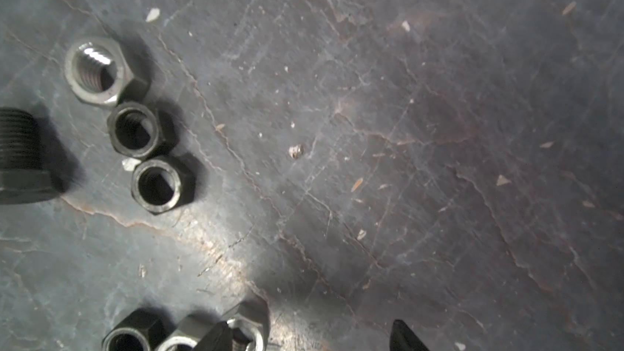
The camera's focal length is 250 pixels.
Question: Suppose someone pokes the grey nut at (105, 76) so it slides right in the picture; does it go away from the centre or toward the centre of the frame?
Answer: Toward the centre

Question: After rotating this photo by 180 degrees, is the silver nut at (248, 320) to the right or left of the black nut at (142, 138)?
Answer: Left

Question: With y measured upward from the image's bottom edge, which of the grey nut at (105, 76) or the black nut at (142, 138) comes first when sorting by y ascending?
Answer: The black nut

Question: If someone slid the grey nut at (105, 76) farther out on the gripper's same side, would it move left or right as seen by the camera?
Answer: Left

Question: Scanning the image like a line of English text, which would you come to first, the black nut at (142, 138) or the silver nut at (248, 320)?
Answer: The black nut

Question: Suppose you tipped the photo onto its side so its top edge faced right. Which of the silver nut at (248, 320) or the black nut at (142, 138) would sit nearer the right edge?
Answer: The black nut

